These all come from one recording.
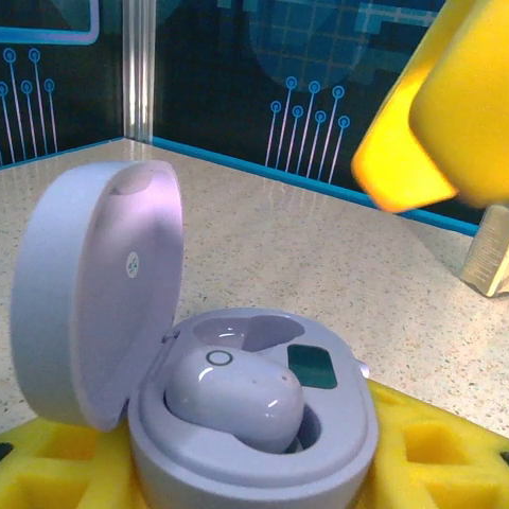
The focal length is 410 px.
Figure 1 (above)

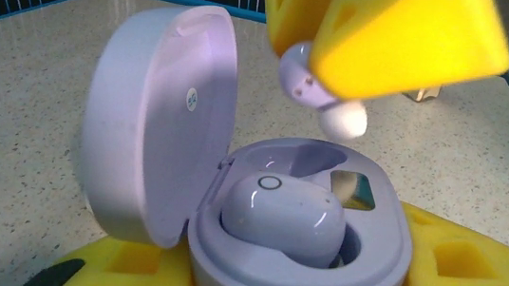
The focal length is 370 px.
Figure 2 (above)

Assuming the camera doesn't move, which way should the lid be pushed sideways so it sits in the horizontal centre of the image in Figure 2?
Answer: Right
